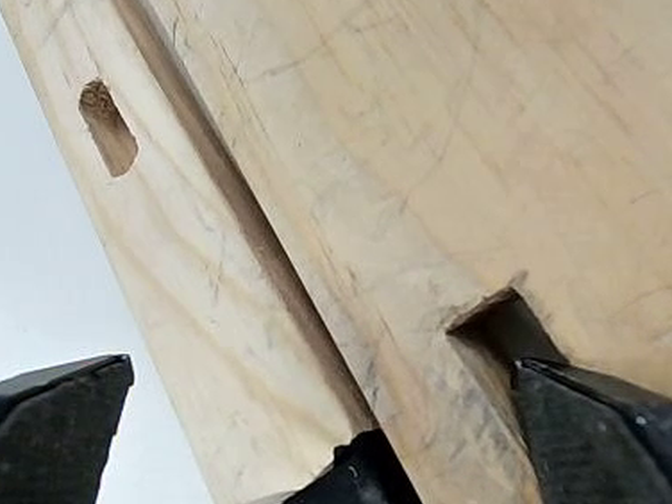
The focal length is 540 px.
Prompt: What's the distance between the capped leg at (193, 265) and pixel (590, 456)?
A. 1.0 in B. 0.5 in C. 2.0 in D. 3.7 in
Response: D

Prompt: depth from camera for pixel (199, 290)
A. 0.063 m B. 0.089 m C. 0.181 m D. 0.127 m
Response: D

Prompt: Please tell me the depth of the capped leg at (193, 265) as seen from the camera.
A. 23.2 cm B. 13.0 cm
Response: B

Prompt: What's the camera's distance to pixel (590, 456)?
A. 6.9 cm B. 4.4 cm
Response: A

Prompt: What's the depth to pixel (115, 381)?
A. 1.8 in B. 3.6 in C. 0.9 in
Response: B

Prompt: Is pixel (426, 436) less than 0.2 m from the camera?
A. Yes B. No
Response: A

